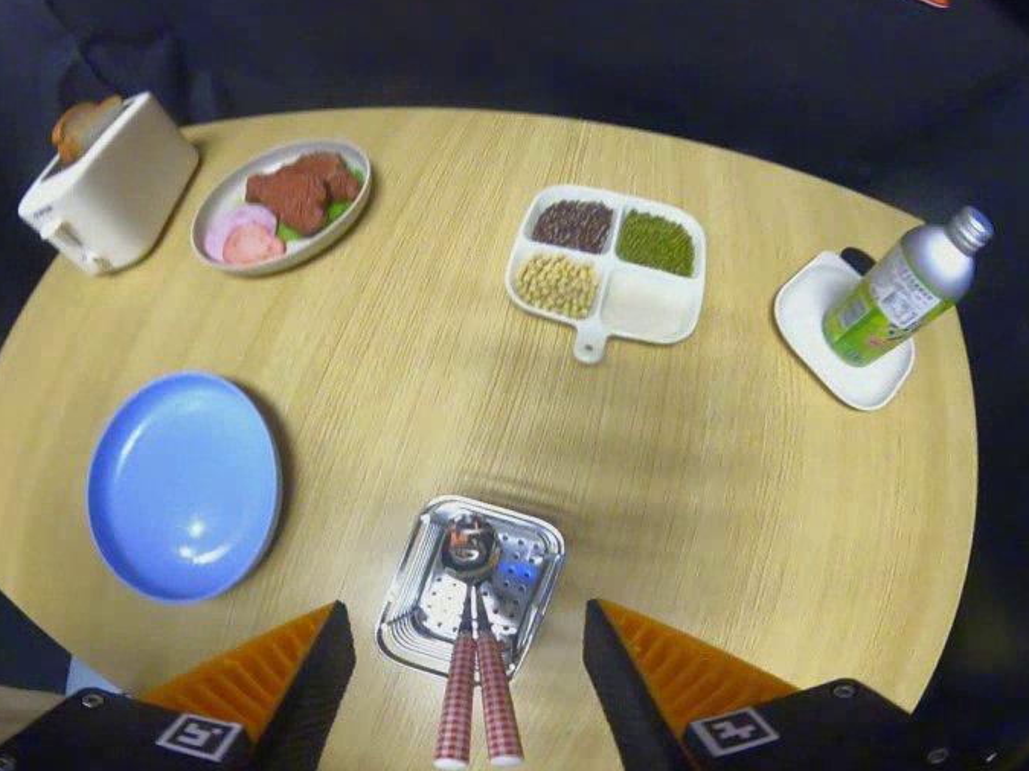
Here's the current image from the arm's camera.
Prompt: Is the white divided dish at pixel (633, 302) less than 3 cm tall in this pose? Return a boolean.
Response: true

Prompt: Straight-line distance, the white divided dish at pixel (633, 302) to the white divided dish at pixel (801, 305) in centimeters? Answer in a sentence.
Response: Measured in 3D, the distance from the white divided dish at pixel (633, 302) to the white divided dish at pixel (801, 305) is 15.1 cm.

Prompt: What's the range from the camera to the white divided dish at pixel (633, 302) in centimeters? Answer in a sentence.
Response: Looking through the camera, the white divided dish at pixel (633, 302) is about 34.8 cm away.

